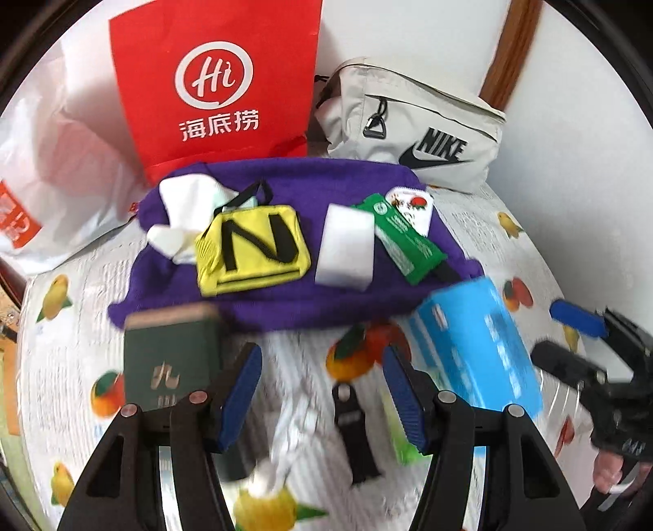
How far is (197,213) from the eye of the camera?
220 mm

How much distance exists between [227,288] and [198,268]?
31mm

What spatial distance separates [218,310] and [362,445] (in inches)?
6.16

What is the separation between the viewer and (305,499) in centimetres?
14.6

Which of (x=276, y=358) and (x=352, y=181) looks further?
(x=352, y=181)

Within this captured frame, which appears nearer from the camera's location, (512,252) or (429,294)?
(429,294)

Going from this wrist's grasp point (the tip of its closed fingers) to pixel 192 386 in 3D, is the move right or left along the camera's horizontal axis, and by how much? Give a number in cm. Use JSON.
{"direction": "left", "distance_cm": 7.8}

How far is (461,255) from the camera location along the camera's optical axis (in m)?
0.25

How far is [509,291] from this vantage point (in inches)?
11.02

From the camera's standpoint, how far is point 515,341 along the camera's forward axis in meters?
0.18

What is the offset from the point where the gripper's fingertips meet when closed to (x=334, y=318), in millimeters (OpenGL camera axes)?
(11, 5, -81)

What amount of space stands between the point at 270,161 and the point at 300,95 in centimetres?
9.4

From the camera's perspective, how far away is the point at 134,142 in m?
0.20

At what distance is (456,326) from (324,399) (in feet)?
0.41

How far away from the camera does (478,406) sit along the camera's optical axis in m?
0.15

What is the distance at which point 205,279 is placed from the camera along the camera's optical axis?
0.623ft

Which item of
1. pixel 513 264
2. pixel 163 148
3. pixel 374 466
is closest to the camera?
pixel 374 466

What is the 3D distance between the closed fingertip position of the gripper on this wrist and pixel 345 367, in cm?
9.1

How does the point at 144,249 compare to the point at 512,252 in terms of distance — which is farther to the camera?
the point at 512,252

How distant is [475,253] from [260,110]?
0.33 m

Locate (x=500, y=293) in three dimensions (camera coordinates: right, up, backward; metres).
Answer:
(0.240, -0.013, -0.275)

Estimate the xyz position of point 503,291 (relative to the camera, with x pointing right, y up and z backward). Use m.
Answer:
(0.249, -0.010, -0.278)

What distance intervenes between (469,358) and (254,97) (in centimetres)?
33.2

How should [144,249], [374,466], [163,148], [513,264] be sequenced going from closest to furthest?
[374,466], [144,249], [163,148], [513,264]

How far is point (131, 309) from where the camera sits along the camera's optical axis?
0.16 meters

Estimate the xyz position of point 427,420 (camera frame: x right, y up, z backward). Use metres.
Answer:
(0.033, -0.043, -0.065)

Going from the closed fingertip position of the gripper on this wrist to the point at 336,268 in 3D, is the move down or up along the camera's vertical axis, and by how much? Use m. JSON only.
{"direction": "up", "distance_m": 0.048}
